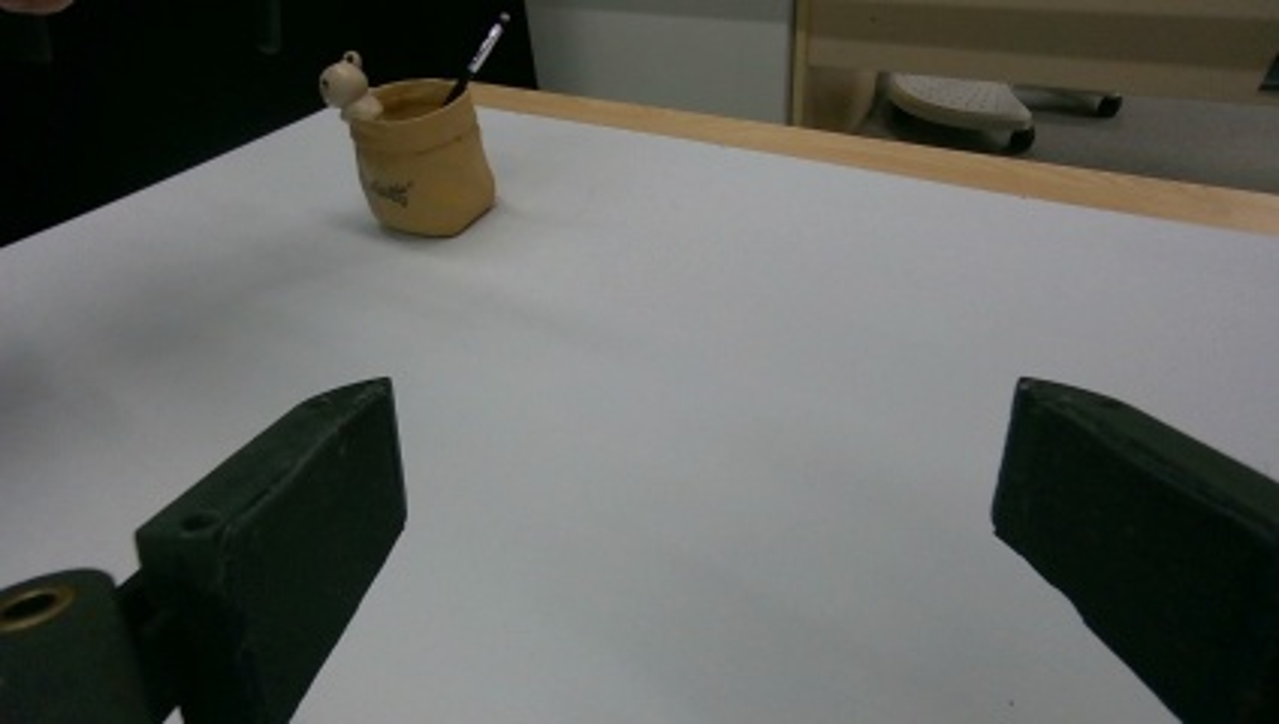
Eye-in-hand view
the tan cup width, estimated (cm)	7.8
